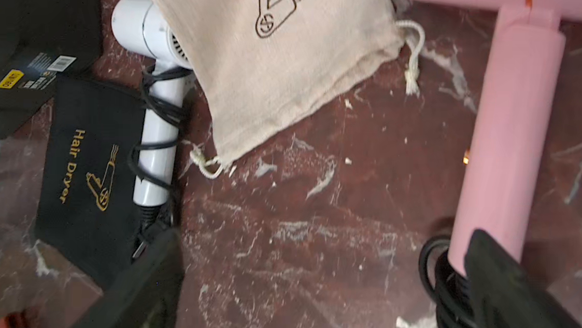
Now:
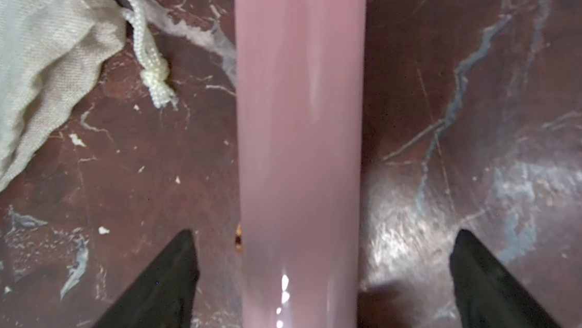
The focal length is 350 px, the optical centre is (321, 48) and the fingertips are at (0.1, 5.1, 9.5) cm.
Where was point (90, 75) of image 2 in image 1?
[373, 68]
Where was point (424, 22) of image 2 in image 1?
out of view
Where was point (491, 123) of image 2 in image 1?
out of view
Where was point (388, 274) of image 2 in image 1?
[542, 234]
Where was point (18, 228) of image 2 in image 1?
[294, 148]
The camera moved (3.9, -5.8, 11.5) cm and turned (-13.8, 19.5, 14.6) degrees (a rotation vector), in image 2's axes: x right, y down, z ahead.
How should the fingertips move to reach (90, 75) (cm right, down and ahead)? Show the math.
Match in image 1: (373, 68)
Lens distortion: small
Without the rotation = (373, 68) rotated by (13.8, -19.5, -14.6) degrees = (246, -16)
Parallax in x = 246 - 90 = 156 px
Pixels from centre = 246 - 321 = -75 px
Depth = (focal length * move right - pixels from centre * move ahead) / parallax = (350 * 3.9 - (-75) * 11.5) / 156 = (1365 - (-862.5)) / 156 = 2227.5 / 156 = 14.3 cm
Right of the camera = (x - centre x) * depth / focal length = (90 - 321) * 14.3 / 350 = -9.4 cm
Down from the camera = (y - centre y) * depth / focal length = (75 - 48) * 14.3 / 350 = 1.1 cm
Offset = (right, down, depth) - fingertips = (-9.4, 1.1, 14.3) - (0.1, 5.1, 9.5) = (-9.5, -4.0, 4.8) cm
Is that point where the fingertips would close? no
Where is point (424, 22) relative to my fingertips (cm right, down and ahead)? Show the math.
Match in image 1: out of view, so can't triangulate
Depth by eye ~ 11.6 cm
Right of the camera = (x - centre x) * depth / focal length = (424 - 321) * 11.6 / 350 = 3.4 cm
Down from the camera = (y - centre y) * depth / focal length = (22 - 48) * 11.6 / 350 = -0.9 cm
Offset = (right, down, depth) - fingertips = (3.4, -0.9, 11.6) - (0.1, 5.1, 9.5) = (3.3, -6.0, 2.1) cm
Is that point where the fingertips would close? no
